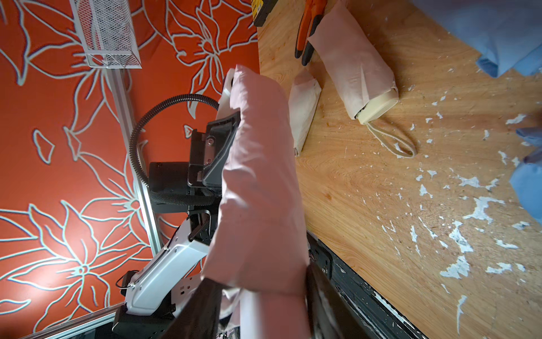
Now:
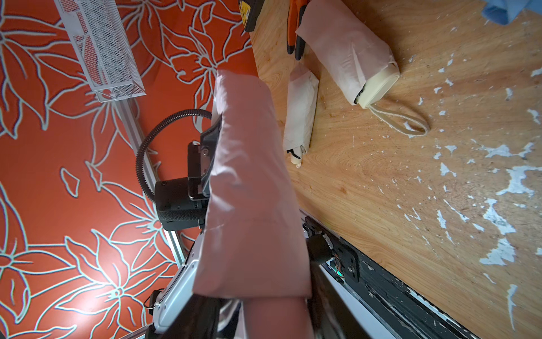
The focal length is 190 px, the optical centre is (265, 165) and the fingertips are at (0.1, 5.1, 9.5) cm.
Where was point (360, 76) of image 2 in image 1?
[364, 94]
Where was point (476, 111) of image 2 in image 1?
[458, 144]
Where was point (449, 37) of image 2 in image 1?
[446, 77]
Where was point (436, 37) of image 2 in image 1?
[434, 74]
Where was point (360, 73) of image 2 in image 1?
[364, 92]
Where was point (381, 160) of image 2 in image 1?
[368, 174]
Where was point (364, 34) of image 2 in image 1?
[373, 56]
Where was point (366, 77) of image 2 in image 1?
[369, 97]
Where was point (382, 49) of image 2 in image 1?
[387, 74]
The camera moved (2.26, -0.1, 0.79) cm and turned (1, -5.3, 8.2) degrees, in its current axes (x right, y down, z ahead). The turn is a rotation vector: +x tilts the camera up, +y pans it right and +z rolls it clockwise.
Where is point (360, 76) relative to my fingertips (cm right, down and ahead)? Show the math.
Match in image 1: (364, 94)
Lens distortion: small
Without the rotation = (364, 94) rotated by (-1, 5.3, -8.2) degrees = (375, 79)
Shift in x = 375 - 360 = 15 px
Pixels from centre = 375 - 265 = 110 px
Depth = (focal length · move right - pixels from centre · move ahead) / shift = (190 · 2.26 - 110 · 0.79) / 15 = (429.4 - 86.9) / 15 = 342.5 / 15 = 22.8 cm
Right of the camera ≈ 11.5 cm
Down from the camera ≈ -10.0 cm
From the fingertips = (right, down, depth) - fingertips = (11.5, -10.0, 22.8) - (0.1, 5.1, 9.5) = (11.4, -15.1, 13.3) cm
Would the fingertips close on that exact spot? no
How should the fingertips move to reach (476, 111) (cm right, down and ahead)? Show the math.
Match in image 1: (458, 144)
Lens distortion: small
Without the rotation = (458, 144) rotated by (-1, 5.3, -8.2) degrees = (491, 114)
Shift in x = 491 - 476 = 15 px
Pixels from centre = 491 - 265 = 226 px
Depth = (focal length · move right - pixels from centre · move ahead) / shift = (190 · 2.26 - 226 · 0.79) / 15 = (429.4 - 178.54) / 15 = 250.86 / 15 = 16.7 cm
Right of the camera ≈ 18.7 cm
Down from the camera ≈ -4.4 cm
From the fingertips = (right, down, depth) - fingertips = (18.7, -4.4, 16.7) - (0.1, 5.1, 9.5) = (18.6, -9.5, 7.2) cm
Would the fingertips close on that exact spot? no
